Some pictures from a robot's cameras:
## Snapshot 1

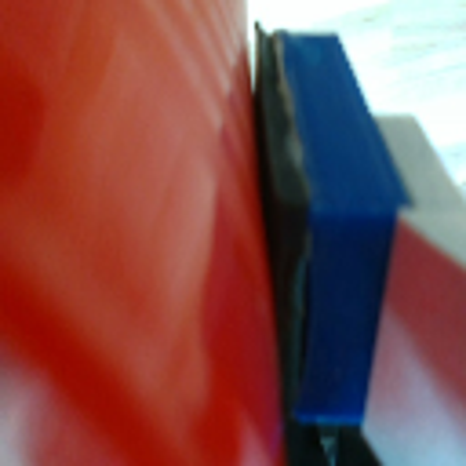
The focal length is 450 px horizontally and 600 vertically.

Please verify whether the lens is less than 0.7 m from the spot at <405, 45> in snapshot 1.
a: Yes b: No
a
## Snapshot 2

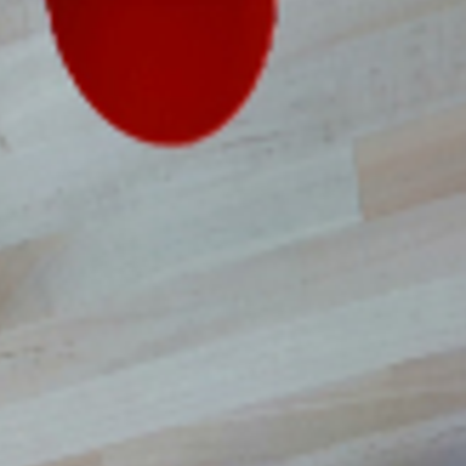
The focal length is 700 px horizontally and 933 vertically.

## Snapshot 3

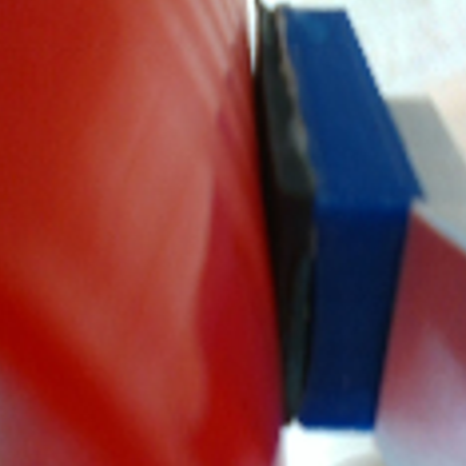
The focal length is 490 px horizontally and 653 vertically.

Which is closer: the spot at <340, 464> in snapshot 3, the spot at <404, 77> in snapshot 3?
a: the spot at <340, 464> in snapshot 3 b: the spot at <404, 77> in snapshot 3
b
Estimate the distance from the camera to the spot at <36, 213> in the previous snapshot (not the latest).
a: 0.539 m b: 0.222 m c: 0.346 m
c
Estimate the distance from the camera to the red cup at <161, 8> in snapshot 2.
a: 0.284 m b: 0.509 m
a
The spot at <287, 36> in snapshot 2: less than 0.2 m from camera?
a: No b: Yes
a
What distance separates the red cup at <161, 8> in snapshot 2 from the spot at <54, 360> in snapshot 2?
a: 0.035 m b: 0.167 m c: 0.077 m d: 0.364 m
b
